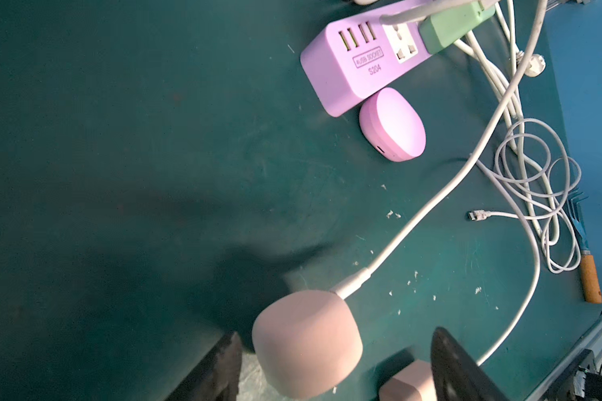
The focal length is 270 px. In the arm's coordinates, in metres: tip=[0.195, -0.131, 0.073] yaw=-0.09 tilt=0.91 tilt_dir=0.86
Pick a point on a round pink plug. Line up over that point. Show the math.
Round pink plug: at (308, 343)
Spot straight below the gripper: (301, 320)
Error right in the image ≈ 0.002 m
Error up in the image ≈ -0.008 m
Image right, in the arm's axes = (cos(yaw), sin(yaw)) = (cos(-0.09), sin(-0.09)) = (0.996, -0.090)
Image up, in the arm's axes = (-sin(yaw), cos(yaw)) = (0.090, 0.996)
Move = error right × image right + error up × image up = 0.002 × (0.996, -0.090) + (-0.008) × (0.090, 0.996) = (0.001, -0.008) m
Target = tip + move = (0.195, -0.131) + (0.001, -0.008) = (0.196, -0.139) m
Distance to move = √(0.001² + (-0.008)²) = 0.008 m
Already lined up (within 0.02 m)? 0.008 < 0.02, so yes
